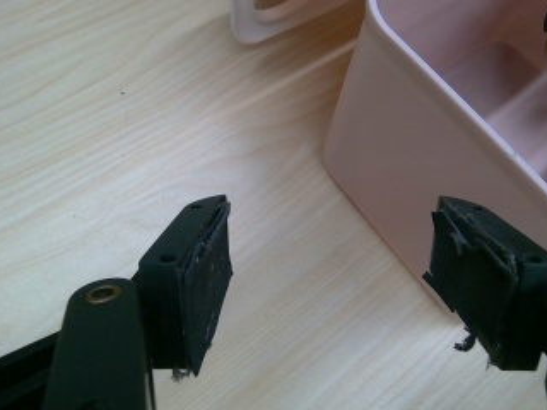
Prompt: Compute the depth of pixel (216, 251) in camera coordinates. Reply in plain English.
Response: Pixel (216, 251) lies at roughly 3.4 inches from the camera.

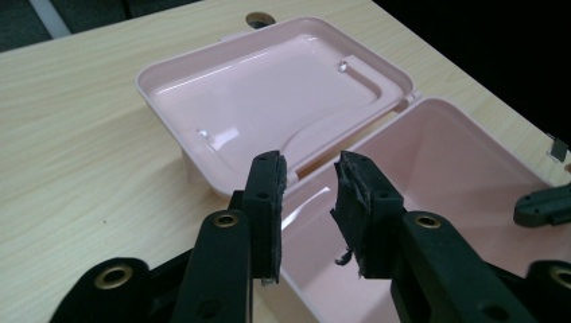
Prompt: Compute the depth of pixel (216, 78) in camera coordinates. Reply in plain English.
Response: Pixel (216, 78) lies at roughly 10.9 inches from the camera.

